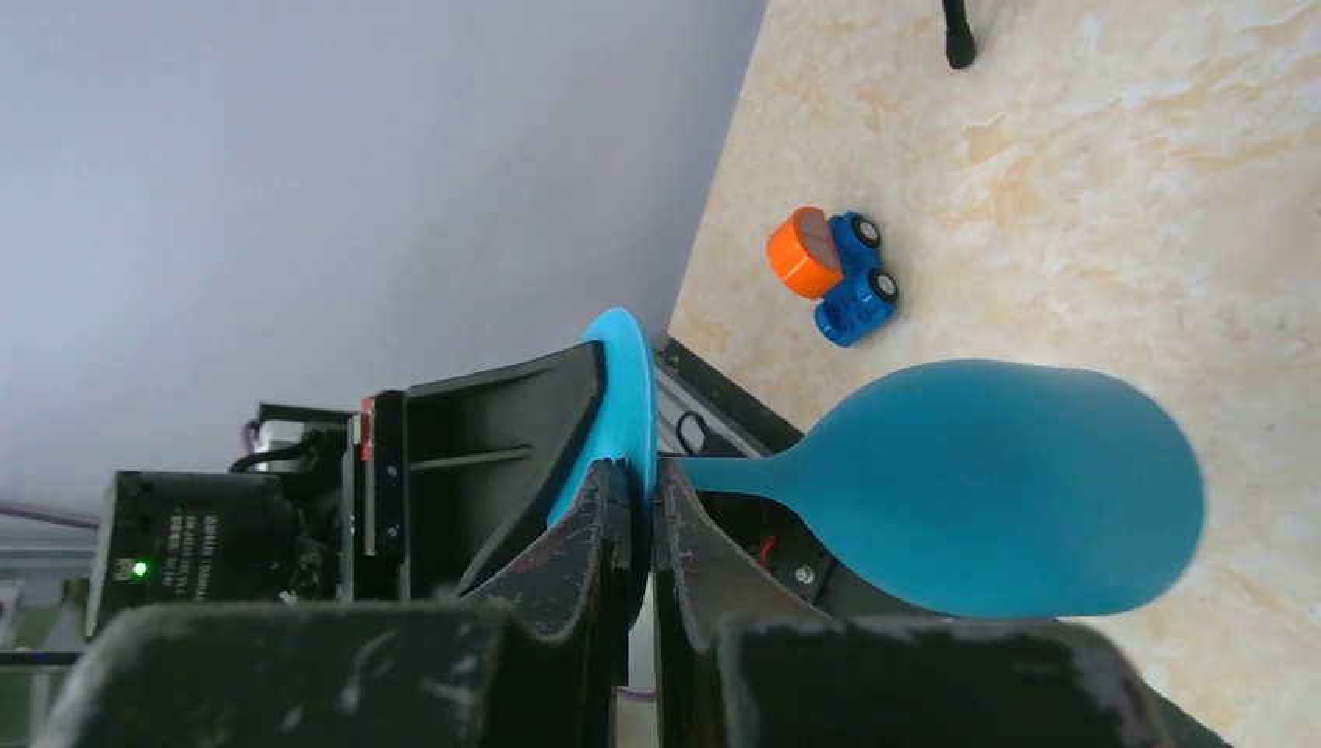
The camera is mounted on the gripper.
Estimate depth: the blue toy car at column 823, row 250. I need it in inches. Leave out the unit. 19.0
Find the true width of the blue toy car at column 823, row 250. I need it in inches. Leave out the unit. 4.0
